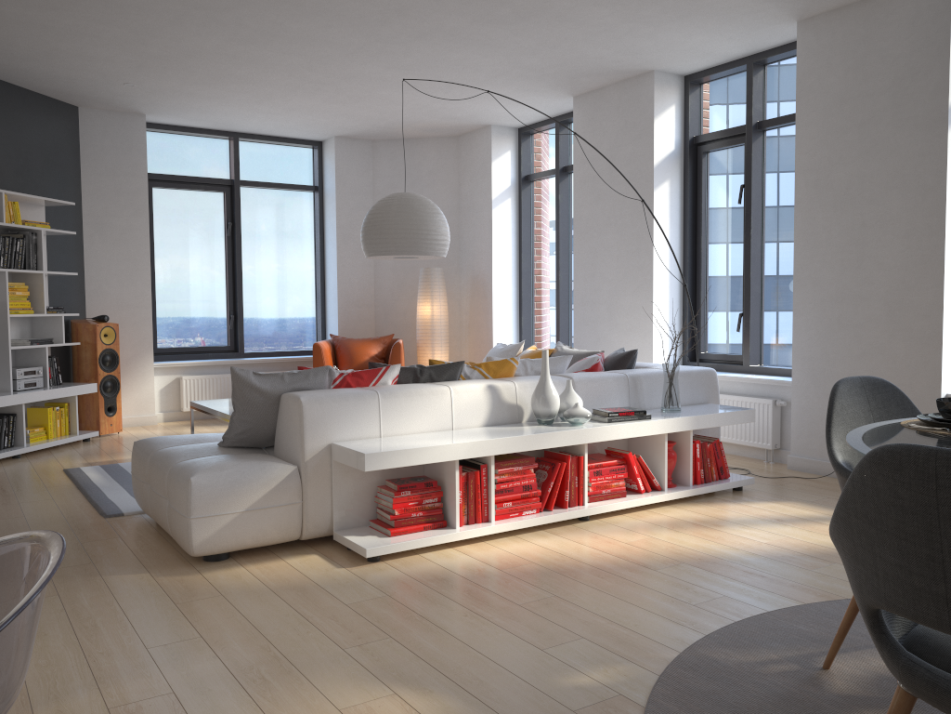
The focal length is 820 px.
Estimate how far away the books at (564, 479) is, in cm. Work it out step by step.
Endpoints: (557, 451), (559, 507)
True size ≈ 29.6 cm
Size in the image = √((559 − 557)² + (507 − 451)²) = 56 px
Distance = focal length × true size / size in the image = 820 × 29.6 / 56 = 433.4 cm
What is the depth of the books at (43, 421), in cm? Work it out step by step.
Endpoints: (46, 407), (46, 439)
True size ≈ 26.8 cm
Size in the image = 439 − 407 = 32 px
Distance = focal length × true size / size in the image = 820 × 26.8 / 32 = 686.8 cm
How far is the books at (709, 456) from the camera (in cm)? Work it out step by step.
Endpoints: (707, 436), (707, 483)
True size ≈ 28.5 cm
Size in the image = 483 − 436 = 47 px
Distance = focal length × true size / size in the image = 820 × 28.5 / 47 = 497.2 cm
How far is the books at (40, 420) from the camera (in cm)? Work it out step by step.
Endpoints: (46, 407), (46, 439)
True size ≈ 26.7 cm
Size in the image = 439 − 407 = 32 px
Distance = focal length × true size / size in the image = 820 × 26.7 / 32 = 684.2 cm
